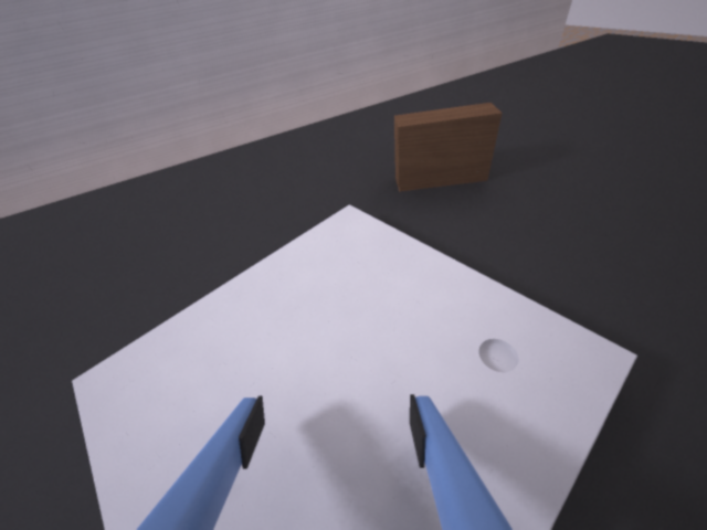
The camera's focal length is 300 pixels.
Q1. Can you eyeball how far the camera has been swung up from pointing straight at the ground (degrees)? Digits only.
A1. 45

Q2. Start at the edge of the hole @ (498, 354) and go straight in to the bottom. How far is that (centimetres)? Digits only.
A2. 0.4

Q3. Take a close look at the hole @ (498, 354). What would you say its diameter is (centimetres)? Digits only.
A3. 1.9

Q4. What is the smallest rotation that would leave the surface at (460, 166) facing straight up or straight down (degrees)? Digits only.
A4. 90

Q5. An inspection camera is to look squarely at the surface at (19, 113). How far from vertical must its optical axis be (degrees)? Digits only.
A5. 90

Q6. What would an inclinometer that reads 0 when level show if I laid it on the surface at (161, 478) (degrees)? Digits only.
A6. 0

